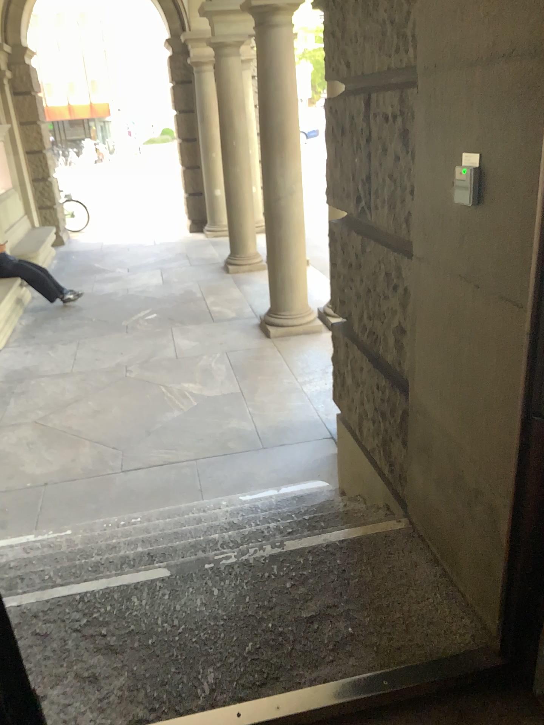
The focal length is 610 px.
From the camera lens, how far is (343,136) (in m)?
2.30

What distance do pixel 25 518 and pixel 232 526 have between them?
1.68m

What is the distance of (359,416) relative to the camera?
273 cm

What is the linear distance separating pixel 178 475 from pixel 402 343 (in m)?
2.28

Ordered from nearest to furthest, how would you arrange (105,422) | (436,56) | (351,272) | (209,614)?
(436,56)
(209,614)
(351,272)
(105,422)

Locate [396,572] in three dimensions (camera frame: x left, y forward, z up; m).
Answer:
(-0.40, 1.93, -0.69)

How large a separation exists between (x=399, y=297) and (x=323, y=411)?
2626mm

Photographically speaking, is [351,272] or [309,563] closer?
[309,563]

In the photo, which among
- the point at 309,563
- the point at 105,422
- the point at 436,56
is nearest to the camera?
the point at 436,56

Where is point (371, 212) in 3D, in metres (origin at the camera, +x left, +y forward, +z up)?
(-0.38, 2.28, 0.53)

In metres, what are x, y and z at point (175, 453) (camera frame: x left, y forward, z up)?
(0.67, 4.26, -0.69)

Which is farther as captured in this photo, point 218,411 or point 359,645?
point 218,411

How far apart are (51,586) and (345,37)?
220cm

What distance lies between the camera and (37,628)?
1.84 meters

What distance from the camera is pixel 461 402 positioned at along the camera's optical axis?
1.67 metres

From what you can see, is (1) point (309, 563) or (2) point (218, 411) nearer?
(1) point (309, 563)

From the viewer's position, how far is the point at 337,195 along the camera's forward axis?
2.44 metres

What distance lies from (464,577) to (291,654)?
56 centimetres

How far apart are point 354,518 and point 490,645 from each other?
85cm

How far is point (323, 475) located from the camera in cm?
381

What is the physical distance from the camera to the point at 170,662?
167 cm

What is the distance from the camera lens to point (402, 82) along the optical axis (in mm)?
1863

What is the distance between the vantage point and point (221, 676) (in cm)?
161
